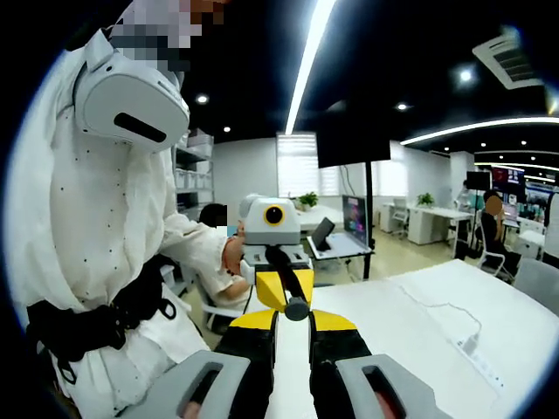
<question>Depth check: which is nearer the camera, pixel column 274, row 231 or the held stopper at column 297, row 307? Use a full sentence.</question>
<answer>Of pixel column 274, row 231 and the held stopper at column 297, row 307, the shallower in depth is the held stopper at column 297, row 307.</answer>
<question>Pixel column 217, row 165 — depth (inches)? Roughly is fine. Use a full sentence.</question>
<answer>The range from the camera to pixel column 217, row 165 is 165 inches.</answer>
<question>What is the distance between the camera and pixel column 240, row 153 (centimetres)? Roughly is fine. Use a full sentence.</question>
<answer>Measured from the camera, pixel column 240, row 153 is 421 centimetres away.</answer>
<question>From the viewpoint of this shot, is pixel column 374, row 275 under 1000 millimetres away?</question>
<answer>no</answer>
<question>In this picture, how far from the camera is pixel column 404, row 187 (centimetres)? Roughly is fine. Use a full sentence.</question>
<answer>In camera coordinates, pixel column 404, row 187 has a depth of 447 centimetres.</answer>
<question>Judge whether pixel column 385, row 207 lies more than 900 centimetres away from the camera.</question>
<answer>no</answer>
